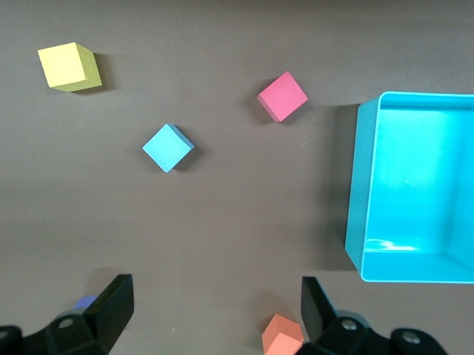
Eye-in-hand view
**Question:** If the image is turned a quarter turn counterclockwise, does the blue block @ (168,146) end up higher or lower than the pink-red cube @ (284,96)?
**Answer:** lower

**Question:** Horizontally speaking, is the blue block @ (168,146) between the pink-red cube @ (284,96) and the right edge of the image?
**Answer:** no

